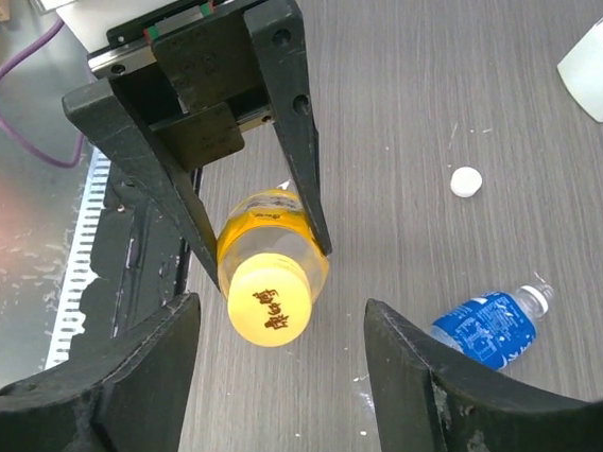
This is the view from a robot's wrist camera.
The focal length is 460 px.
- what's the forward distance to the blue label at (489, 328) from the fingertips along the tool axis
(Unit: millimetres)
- 124 mm
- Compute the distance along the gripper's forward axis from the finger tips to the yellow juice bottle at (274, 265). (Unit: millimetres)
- 17 mm
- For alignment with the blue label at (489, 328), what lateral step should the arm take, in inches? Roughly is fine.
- 7 in to the right
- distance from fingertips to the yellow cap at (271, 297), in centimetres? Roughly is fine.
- 1 cm
